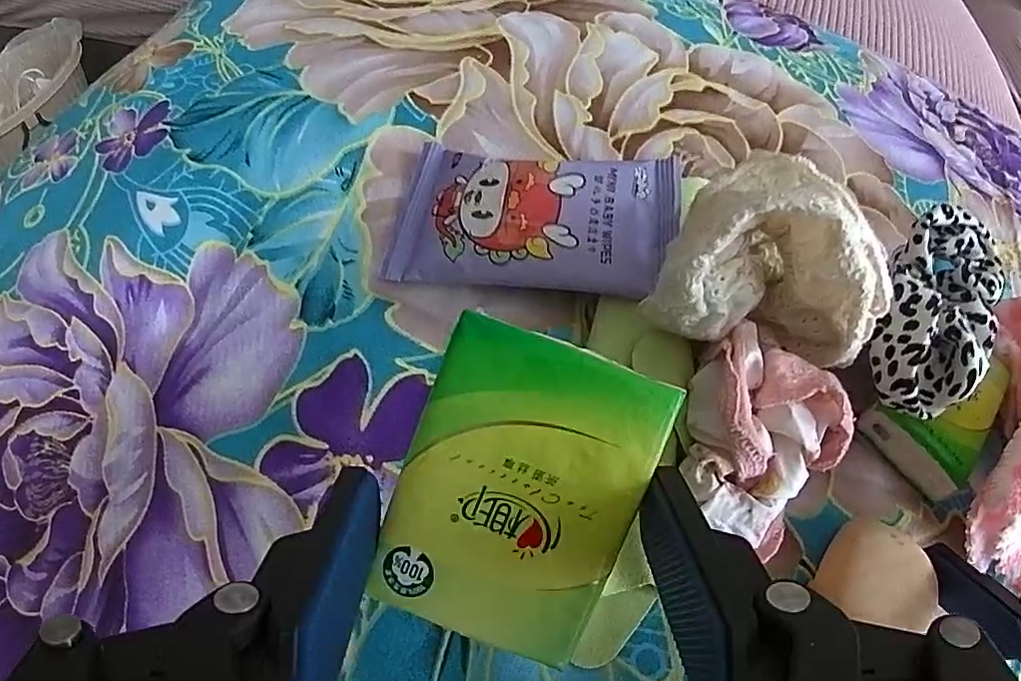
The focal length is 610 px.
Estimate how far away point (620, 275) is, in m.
0.20
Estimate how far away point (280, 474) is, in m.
0.18
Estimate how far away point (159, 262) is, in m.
0.22
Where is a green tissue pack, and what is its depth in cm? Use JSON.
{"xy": [528, 487], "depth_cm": 11.4}
